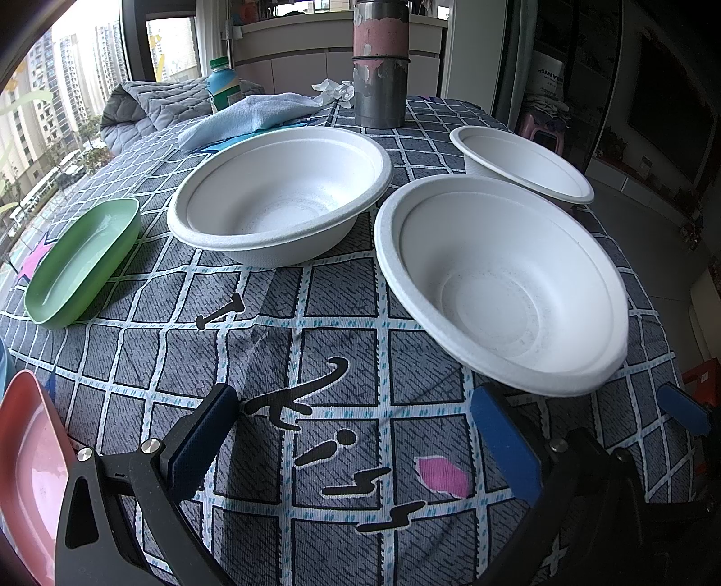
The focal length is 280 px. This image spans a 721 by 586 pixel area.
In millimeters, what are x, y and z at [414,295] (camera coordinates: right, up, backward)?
(19, 4, -84)

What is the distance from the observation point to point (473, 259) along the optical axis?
140 mm

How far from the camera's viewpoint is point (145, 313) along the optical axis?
0.12 m

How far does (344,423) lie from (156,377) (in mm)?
90

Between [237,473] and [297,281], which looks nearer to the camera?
[237,473]

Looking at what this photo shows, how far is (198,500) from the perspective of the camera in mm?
74

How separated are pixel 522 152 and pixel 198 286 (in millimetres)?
301

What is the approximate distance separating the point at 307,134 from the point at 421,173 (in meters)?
0.10

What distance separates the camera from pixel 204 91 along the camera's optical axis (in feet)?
2.00

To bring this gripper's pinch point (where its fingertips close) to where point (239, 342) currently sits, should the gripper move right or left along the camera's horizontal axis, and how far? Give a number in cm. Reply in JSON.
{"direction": "left", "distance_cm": 4.9}

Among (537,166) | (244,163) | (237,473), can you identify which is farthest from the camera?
(537,166)

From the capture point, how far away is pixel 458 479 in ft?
0.27

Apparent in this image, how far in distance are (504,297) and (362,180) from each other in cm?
10.3

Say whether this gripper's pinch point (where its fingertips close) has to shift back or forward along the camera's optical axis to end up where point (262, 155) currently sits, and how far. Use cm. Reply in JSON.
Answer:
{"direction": "forward", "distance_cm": 3.9}

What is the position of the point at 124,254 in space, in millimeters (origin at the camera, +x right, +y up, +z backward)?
(-163, 37, -144)

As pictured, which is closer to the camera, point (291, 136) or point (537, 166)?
point (291, 136)

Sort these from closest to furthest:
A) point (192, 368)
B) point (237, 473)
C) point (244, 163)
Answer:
point (237, 473) → point (192, 368) → point (244, 163)

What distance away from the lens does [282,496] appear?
0.259 feet

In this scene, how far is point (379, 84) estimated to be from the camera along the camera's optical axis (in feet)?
0.76

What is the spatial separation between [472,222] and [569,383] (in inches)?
4.08

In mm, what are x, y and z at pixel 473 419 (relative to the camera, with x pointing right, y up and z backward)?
(46, -43, -94)

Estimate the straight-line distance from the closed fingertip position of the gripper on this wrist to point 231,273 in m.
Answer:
0.08

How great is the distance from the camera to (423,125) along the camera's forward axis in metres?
0.28

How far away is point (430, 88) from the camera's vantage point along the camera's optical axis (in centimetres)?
103.1

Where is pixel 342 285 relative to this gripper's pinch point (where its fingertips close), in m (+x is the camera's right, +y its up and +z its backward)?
(-0.005, 0.045, -0.001)

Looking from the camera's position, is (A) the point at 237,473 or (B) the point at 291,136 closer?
(A) the point at 237,473

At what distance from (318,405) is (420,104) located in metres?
0.49
